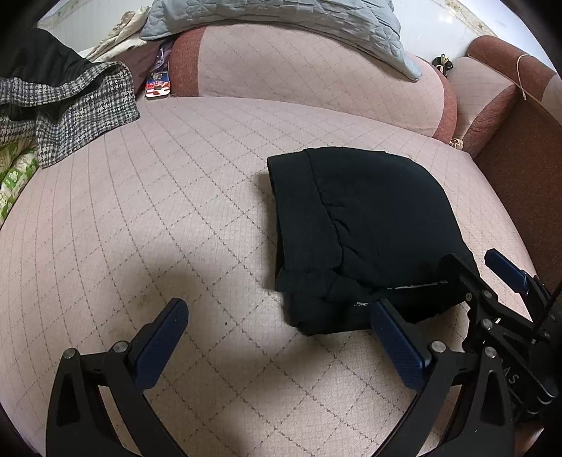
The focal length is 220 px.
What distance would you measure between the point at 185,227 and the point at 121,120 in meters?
0.319

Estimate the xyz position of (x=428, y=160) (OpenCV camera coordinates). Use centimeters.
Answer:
(30.2, -15.3, 34.1)

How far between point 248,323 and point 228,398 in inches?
2.28

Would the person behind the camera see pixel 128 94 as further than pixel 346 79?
No

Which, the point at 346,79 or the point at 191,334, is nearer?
the point at 191,334

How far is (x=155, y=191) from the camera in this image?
205mm

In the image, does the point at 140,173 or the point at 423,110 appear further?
the point at 423,110

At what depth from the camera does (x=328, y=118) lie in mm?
364

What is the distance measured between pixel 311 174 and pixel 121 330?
20.4 centimetres

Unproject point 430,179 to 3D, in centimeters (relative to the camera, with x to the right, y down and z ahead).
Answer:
(17.3, -6.5, 19.6)

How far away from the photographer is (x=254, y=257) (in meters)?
0.178

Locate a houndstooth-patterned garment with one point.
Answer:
[63, 112]

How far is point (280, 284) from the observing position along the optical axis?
0.485 feet

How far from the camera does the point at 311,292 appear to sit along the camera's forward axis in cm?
14.2

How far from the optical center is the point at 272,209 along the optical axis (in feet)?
0.689

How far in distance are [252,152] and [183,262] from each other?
0.166 m

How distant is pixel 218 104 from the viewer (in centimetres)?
35.3

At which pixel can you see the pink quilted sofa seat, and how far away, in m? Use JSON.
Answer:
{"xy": [140, 218], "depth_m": 0.183}

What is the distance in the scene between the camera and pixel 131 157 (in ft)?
0.772
